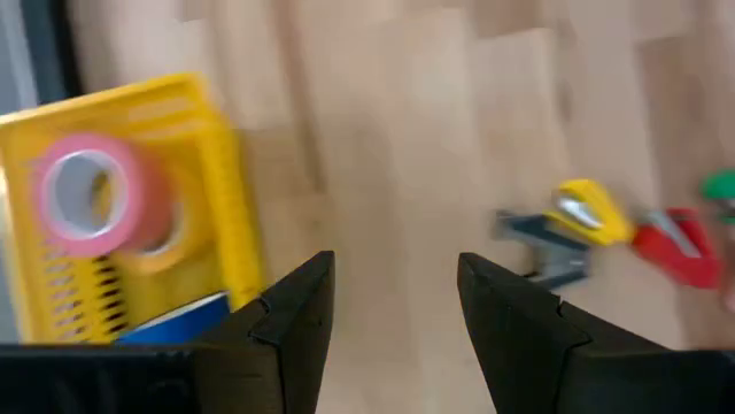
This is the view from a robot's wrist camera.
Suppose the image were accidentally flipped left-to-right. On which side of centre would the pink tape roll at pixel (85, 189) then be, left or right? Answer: right
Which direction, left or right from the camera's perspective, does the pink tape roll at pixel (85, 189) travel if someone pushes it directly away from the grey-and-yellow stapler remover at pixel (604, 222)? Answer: left
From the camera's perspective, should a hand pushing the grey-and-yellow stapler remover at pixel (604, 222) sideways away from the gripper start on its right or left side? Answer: left
